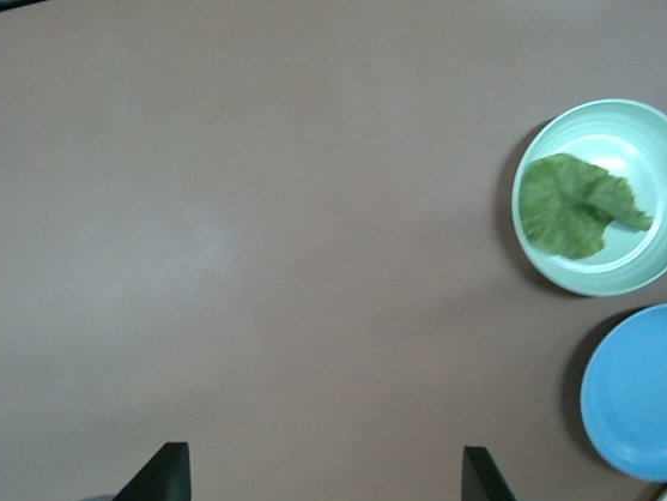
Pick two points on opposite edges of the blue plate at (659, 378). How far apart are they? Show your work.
Actual size ≈ 19.4 cm
Opposite edges: (658, 306), (658, 481)
Size in pixels = 481 - 306 = 175 px
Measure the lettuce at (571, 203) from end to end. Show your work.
Actual size ≈ 11.5 cm
Opposite edges: (522, 226), (625, 180)
Size in pixels = √((625 - 522)² + (226 - 180)²) = 113 px
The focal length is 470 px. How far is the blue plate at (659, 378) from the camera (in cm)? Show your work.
Distance = focal length × actual size / size in pixels = 470 × 19.4 / 175 = 52.1 cm
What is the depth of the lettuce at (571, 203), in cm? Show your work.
Distance = focal length × actual size / size in pixels = 470 × 11.5 / 113 = 47.8 cm
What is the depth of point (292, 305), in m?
0.503
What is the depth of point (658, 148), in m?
0.482
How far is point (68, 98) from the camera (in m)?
0.475
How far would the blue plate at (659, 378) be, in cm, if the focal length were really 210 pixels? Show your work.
Distance = focal length × actual size / size in pixels = 210 × 19.4 / 175 = 23.3 cm
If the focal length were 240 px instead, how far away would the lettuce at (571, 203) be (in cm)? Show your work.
Distance = focal length × actual size / size in pixels = 240 × 11.5 / 113 = 24.4 cm
